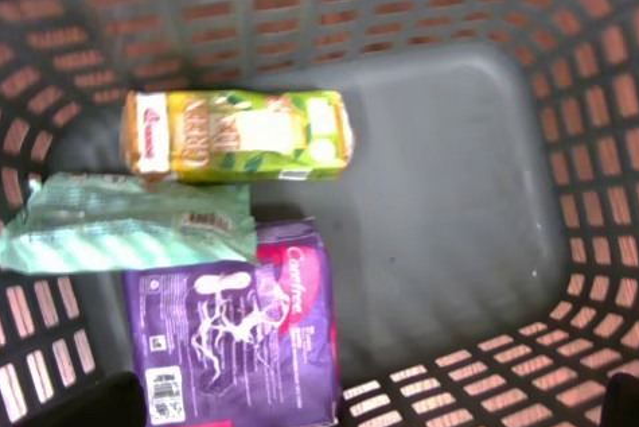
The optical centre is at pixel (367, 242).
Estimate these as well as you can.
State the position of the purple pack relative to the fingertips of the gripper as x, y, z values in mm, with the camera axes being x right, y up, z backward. (-75, -17, -156)
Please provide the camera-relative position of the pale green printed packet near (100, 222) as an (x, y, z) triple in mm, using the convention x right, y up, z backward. (-140, 10, -228)
